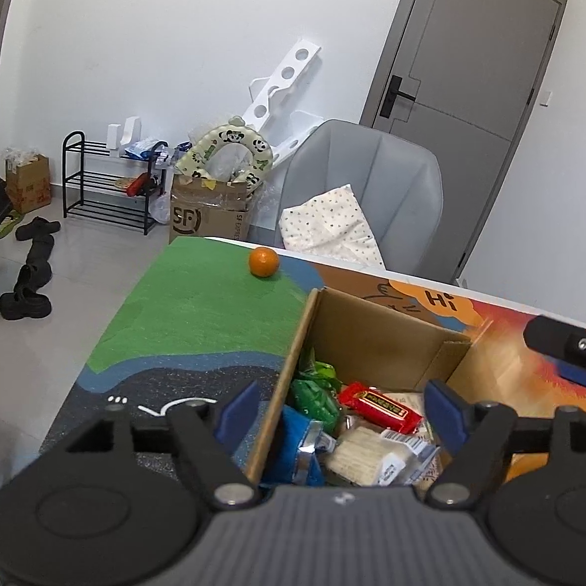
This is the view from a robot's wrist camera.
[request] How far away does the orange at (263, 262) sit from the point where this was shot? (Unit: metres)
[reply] Around 0.488m.
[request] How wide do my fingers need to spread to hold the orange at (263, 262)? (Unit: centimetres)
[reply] Something like 4.3cm.
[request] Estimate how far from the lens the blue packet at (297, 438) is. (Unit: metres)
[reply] It's about 0.234m away.
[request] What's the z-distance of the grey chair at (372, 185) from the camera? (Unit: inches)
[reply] 43.4in.
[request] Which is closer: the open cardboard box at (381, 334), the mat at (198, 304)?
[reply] The open cardboard box is closer to the camera.
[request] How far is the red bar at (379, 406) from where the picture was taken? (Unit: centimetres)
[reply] Roughly 29.8cm from the viewpoint.
